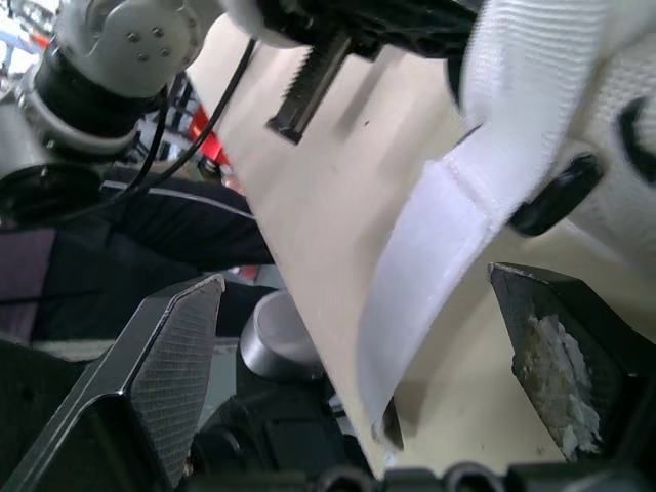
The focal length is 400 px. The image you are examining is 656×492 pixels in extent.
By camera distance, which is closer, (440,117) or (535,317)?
(535,317)

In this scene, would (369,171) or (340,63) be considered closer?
(340,63)

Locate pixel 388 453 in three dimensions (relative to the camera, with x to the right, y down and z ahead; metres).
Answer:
(0.020, 0.069, 0.134)

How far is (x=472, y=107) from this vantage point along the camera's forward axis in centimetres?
8.4

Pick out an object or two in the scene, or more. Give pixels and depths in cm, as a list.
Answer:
- rounded joint (118,51): 17.4 cm

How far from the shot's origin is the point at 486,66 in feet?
0.255

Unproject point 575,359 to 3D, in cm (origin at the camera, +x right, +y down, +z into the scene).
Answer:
(4.2, 1.9, 6.7)

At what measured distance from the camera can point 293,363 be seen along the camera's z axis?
33.6 cm

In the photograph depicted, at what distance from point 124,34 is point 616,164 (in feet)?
0.606

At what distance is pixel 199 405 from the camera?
0.085 meters

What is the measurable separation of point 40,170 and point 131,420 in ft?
0.705

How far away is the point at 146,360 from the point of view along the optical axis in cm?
6.4

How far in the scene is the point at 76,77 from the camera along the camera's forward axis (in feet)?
0.624

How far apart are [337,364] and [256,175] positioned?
135mm

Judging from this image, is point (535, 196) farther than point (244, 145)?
No

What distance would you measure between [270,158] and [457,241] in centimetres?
18.7

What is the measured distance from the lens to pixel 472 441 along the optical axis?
4.62 inches

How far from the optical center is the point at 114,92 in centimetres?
19.6
